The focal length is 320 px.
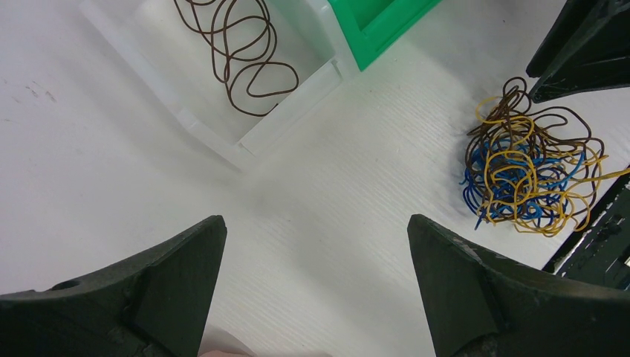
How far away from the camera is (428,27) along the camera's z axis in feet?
0.908

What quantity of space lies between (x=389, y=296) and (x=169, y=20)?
310 millimetres

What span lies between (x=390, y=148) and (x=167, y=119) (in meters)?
0.197

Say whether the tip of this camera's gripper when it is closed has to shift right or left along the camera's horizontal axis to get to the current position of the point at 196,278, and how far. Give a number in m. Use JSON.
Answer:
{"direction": "left", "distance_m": 0.042}

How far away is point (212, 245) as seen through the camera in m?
0.128

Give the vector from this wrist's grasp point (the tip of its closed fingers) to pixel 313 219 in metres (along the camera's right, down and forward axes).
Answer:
(-0.004, 0.017, 0.139)

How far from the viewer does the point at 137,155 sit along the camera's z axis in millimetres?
281

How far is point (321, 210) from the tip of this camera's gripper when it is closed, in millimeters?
139

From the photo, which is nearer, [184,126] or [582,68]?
[582,68]

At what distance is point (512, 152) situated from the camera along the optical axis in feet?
0.874

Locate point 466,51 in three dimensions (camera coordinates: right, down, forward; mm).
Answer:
(128, -112, 279)

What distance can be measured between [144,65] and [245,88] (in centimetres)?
8.9

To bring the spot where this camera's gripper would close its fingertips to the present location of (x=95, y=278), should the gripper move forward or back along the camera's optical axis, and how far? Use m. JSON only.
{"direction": "back", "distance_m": 0.071}

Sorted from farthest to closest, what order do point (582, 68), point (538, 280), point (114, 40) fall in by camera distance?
point (114, 40) → point (582, 68) → point (538, 280)

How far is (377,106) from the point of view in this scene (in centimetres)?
28.1

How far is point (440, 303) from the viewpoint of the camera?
11.0 cm

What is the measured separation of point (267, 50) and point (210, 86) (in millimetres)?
58

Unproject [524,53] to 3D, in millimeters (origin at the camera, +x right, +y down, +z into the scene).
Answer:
(181, -111, 280)

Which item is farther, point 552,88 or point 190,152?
point 190,152

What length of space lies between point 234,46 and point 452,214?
0.793 ft

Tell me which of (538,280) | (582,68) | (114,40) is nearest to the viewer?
(538,280)

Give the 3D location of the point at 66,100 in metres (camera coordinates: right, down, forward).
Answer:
(-0.221, -0.069, 0.276)

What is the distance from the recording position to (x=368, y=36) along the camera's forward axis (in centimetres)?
23.2

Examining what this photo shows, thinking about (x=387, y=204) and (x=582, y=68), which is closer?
(x=582, y=68)

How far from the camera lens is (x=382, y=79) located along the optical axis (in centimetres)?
28.0

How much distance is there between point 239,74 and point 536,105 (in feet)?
0.865

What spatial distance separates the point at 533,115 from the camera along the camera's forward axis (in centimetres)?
28.5
